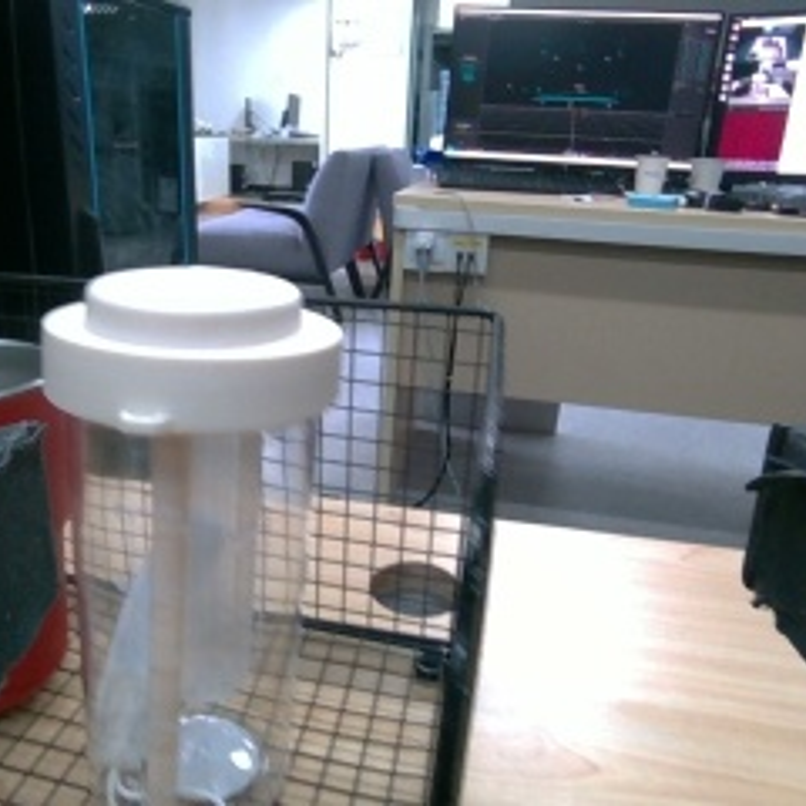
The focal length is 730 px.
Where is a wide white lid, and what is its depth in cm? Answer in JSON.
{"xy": [189, 350], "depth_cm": 18.0}
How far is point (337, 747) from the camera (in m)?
0.284
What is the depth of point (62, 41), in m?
1.252
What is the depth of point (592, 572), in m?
0.410
